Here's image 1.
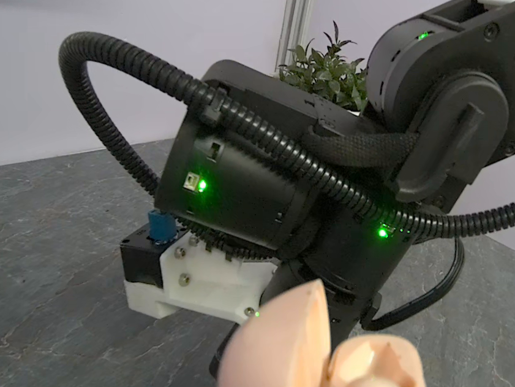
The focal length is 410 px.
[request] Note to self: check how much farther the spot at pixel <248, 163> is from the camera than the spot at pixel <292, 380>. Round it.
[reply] 4 in
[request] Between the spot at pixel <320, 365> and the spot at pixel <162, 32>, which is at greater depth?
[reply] The spot at pixel <162, 32>
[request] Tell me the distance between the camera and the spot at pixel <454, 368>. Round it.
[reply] 15 in
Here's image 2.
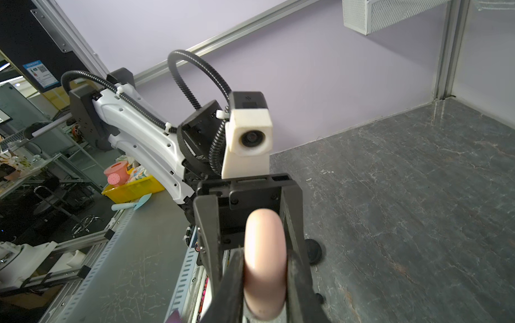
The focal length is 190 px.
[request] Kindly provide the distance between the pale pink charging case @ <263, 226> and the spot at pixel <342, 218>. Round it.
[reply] 15 in
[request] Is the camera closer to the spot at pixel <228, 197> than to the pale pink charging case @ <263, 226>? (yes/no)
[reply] No
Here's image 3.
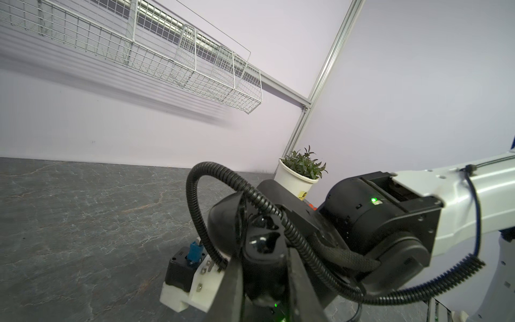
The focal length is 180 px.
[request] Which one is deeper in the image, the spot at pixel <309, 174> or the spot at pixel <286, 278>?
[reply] The spot at pixel <309, 174>
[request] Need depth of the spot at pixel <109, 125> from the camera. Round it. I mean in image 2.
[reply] 14 in
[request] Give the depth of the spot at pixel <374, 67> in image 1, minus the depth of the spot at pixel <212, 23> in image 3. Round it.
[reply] -13 in
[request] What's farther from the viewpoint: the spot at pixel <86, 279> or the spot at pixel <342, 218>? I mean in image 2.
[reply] The spot at pixel <86, 279>
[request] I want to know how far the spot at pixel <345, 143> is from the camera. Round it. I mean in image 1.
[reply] 7 in
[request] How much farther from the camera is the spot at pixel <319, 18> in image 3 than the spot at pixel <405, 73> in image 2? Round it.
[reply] 7 in
